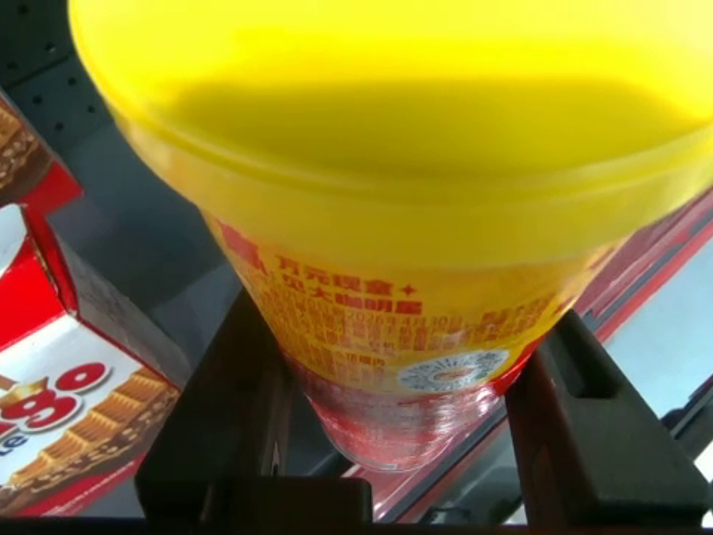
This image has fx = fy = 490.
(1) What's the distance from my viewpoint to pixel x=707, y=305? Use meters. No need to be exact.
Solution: Roughly 1.22 meters.
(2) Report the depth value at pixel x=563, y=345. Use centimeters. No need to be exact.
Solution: Looks like 8 centimeters.
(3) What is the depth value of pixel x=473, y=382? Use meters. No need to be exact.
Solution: About 0.07 meters.
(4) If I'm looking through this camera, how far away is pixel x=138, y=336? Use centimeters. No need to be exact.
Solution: The camera is 19 centimeters from pixel x=138, y=336.
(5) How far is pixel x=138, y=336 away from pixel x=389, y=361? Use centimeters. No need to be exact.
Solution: That's roughly 15 centimeters.
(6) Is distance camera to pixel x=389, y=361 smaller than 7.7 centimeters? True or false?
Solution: true
